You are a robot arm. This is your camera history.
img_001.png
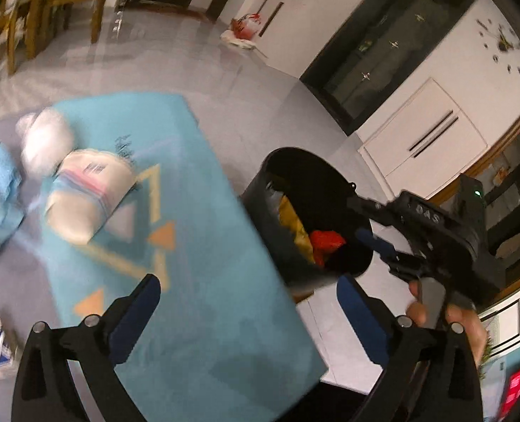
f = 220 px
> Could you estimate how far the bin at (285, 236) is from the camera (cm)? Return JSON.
{"result_cm": 22.7}
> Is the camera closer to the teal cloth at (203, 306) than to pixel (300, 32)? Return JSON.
{"result": true}
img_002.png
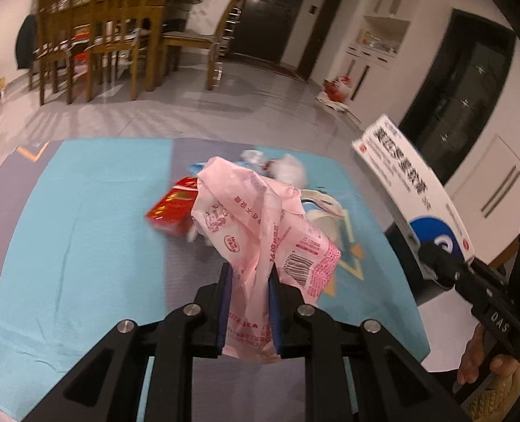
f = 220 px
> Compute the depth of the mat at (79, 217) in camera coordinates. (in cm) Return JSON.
{"result_cm": 21.2}
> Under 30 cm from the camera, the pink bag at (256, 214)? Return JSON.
{"result": true}
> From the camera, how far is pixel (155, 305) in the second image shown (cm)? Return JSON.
{"result_cm": 18.8}
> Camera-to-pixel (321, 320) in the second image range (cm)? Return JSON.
{"result_cm": 6.9}
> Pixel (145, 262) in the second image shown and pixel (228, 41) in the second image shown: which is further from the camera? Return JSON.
{"result": "pixel (228, 41) in the second image shown"}
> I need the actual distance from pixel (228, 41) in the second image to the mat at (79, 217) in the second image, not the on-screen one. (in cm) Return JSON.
{"result_cm": 346.8}
